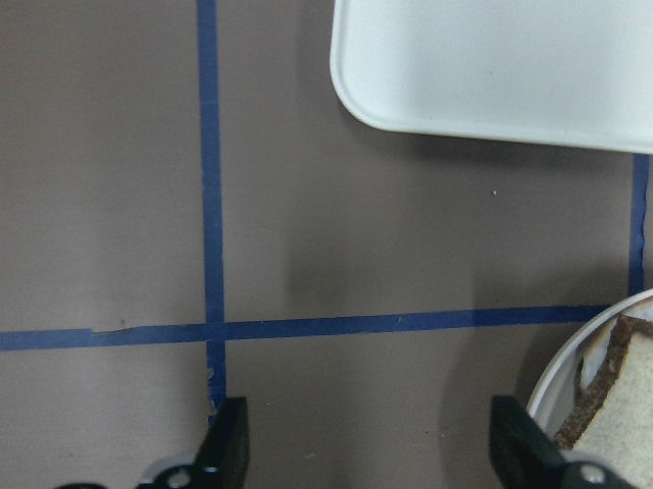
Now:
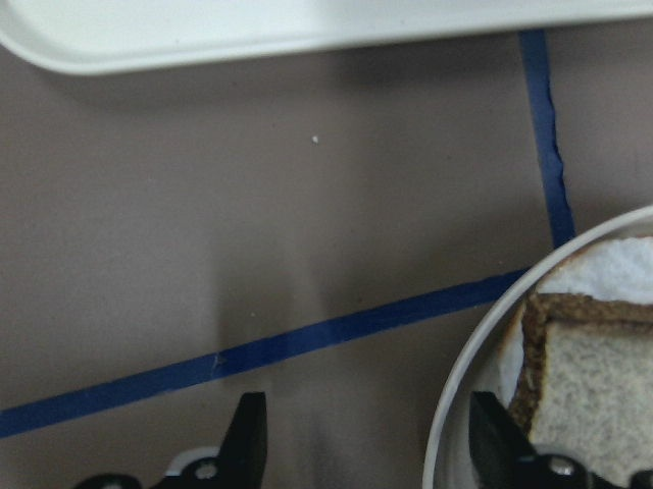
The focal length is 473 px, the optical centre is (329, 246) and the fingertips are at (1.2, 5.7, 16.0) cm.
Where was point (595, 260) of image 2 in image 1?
out of view
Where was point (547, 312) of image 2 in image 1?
[632, 326]
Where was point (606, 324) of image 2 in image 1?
out of view
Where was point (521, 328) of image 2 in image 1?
[610, 336]
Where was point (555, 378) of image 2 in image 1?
[628, 368]
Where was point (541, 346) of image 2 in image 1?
[624, 346]
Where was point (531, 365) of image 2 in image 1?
[614, 357]
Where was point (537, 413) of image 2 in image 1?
[612, 387]
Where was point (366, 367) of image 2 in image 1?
[490, 346]
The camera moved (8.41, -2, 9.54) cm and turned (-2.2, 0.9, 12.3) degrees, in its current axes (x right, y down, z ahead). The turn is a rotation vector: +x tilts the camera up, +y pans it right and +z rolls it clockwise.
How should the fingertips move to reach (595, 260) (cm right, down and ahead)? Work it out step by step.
In image 1: out of view, so can't triangulate
Depth ≈ 16.2 cm
Right of the camera = (x - centre x) · depth / focal length = (595 - 329) · 16.2 / 473 = 9.1 cm
Down from the camera = (y - centre y) · depth / focal length = (260 - 246) · 16.2 / 473 = 0.5 cm
Offset = (right, down, depth) - fingertips = (9.1, 0.5, 16.2) - (1.2, 5.7, 16.0) = (7.9, -5.2, 0.2) cm
Between the fingers? no
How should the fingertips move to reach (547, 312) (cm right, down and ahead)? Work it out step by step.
In image 1: (632, 326)
Lens distortion: small
Corrected for the turn = (632, 326) rotated by (2.2, -0.9, -12.3) degrees = (629, 242)
Parallax in x = 629 - 547 = 82 px
Pixels from centre = 629 - 329 = 300 px
Depth = (focal length · move right - pixels from centre · move ahead) / parallax = (473 · 8.41 - 300 · 9.54) / 82 = (3977.93 - 2862) / 82 = 1115.93 / 82 = 13.6 cm
Right of the camera = (x - centre x) · depth / focal length = (547 - 329) · 13.6 / 473 = 6.3 cm
Down from the camera = (y - centre y) · depth / focal length = (312 - 246) · 13.6 / 473 = 1.9 cm
Offset = (right, down, depth) - fingertips = (6.3, 1.9, 13.6) - (1.2, 5.7, 16.0) = (5.1, -3.8, -2.4) cm
Between the fingers? no
